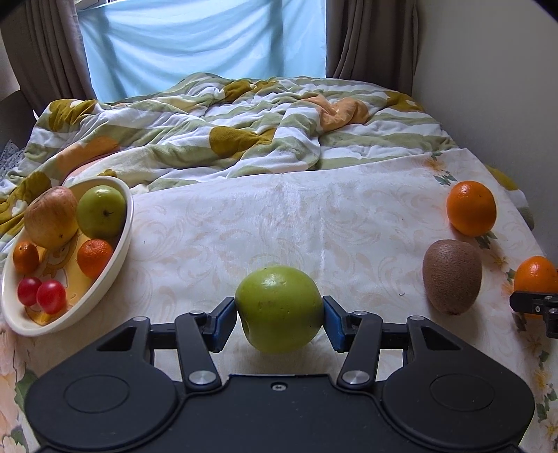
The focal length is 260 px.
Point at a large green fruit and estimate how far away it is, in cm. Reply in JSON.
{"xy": [279, 305], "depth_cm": 12.0}
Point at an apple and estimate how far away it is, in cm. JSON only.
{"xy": [101, 208], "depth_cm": 19.3}
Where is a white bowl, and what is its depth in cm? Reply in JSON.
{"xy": [117, 258], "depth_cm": 17.7}
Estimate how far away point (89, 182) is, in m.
0.242
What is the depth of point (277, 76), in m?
1.190
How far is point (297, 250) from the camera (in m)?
0.213
